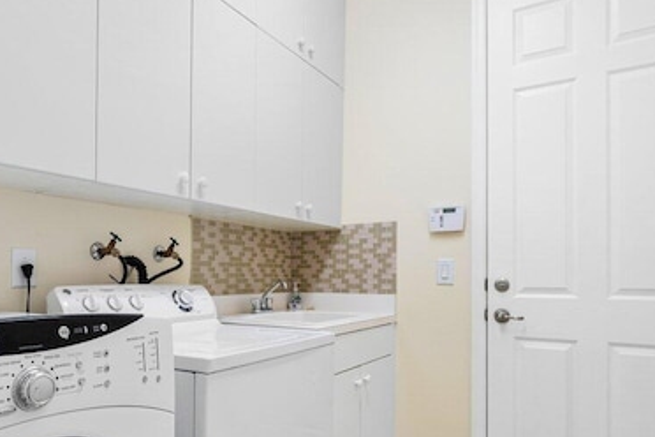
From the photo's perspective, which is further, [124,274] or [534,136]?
[534,136]

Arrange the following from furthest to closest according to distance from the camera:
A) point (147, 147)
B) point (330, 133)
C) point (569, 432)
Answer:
point (330, 133), point (569, 432), point (147, 147)

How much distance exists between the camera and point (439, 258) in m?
2.47

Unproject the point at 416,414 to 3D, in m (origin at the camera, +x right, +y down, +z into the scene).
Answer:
(0.42, 0.95, 2.42)

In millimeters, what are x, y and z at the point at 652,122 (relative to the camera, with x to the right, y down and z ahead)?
(1244, -358, 2154)

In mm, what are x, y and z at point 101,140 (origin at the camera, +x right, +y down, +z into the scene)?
(-612, -208, 1323)

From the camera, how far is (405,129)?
2.63 metres

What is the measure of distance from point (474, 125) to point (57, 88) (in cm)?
181

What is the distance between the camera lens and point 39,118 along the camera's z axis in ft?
3.84

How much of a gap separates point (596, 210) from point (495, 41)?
34.5 inches

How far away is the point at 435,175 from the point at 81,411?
2.05 meters

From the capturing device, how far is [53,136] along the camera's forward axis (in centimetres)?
120

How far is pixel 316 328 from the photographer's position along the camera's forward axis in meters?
1.77

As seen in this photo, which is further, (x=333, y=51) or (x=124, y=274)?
(x=333, y=51)

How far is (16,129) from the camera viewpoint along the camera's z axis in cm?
112

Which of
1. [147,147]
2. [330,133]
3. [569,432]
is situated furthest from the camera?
[330,133]

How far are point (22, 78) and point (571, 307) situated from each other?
2136 mm

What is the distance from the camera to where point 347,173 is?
2.75 meters

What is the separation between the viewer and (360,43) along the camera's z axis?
9.15 ft

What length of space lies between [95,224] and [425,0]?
1930 millimetres

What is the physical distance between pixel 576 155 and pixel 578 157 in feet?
0.03

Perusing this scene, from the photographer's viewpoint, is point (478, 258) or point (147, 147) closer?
point (147, 147)

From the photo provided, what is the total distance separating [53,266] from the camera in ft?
4.90
